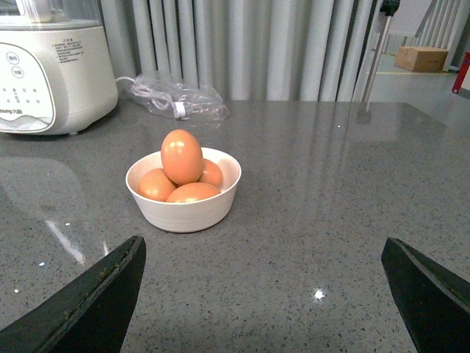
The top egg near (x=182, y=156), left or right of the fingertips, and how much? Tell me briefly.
6.1 cm left or so.

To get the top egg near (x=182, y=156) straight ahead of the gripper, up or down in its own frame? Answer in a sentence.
Move down.

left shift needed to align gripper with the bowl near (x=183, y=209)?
Yes.

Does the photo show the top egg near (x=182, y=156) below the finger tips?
No.

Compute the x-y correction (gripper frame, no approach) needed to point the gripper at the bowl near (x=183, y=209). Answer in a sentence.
Move the gripper 5.5 cm left and 8.6 cm down.

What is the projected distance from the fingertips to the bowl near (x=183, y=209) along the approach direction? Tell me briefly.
13.9 cm along the approach axis.

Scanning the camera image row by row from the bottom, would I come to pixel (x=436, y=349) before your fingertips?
Yes.

